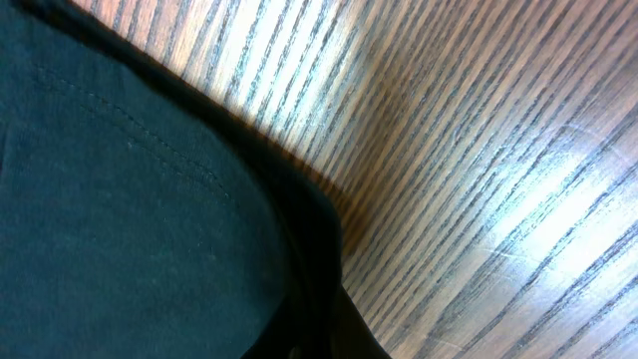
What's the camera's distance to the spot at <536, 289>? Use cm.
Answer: That's 9.4 cm.
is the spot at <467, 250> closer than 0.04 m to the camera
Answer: No
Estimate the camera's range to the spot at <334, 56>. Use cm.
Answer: 8.3 cm from the camera.
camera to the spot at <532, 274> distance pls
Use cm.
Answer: Looks like 9.2 cm.
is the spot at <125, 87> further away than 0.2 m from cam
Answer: No
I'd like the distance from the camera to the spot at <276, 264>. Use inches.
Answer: Close to 4.1 in.
